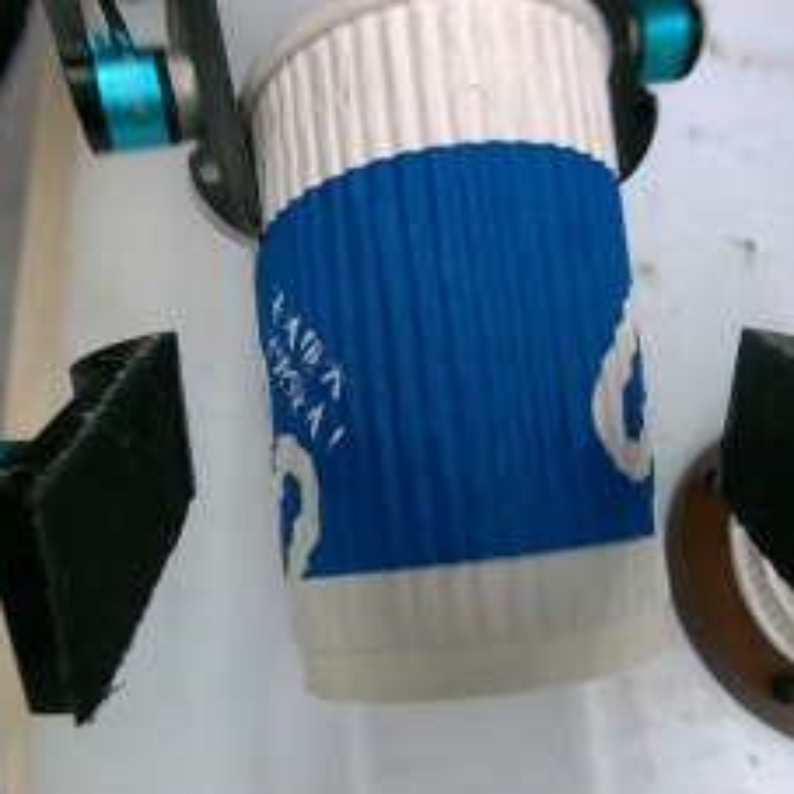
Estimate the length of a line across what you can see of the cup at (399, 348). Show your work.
Actual size ~ 5.4 cm
Edge pixels: (268, 360), (634, 328)
Apparent size = sqrt((634 - 268)**2 + (360 - 328)**2) = 367 px
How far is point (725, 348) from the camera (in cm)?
28.0
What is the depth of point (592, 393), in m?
0.105
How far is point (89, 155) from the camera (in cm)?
26.5
